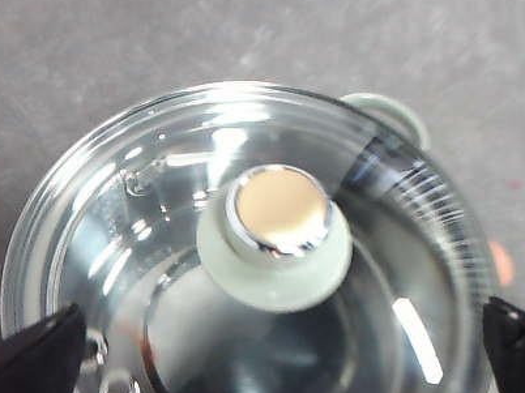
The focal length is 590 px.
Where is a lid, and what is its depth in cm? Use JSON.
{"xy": [273, 268], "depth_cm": 24.8}
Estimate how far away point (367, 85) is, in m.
0.555
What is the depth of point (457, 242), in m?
0.328
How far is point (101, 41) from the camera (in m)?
0.544
